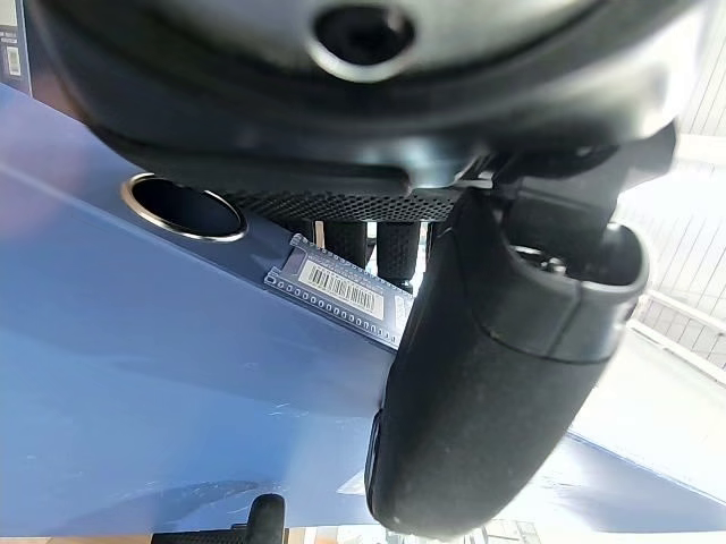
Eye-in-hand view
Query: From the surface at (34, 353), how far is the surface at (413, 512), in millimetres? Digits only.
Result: 118
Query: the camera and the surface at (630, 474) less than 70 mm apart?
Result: no
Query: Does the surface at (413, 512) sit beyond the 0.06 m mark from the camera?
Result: yes
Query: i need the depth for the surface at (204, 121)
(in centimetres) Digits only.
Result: 5.3
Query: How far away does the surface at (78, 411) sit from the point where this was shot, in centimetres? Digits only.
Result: 12.1
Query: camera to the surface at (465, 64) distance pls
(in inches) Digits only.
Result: 1.7
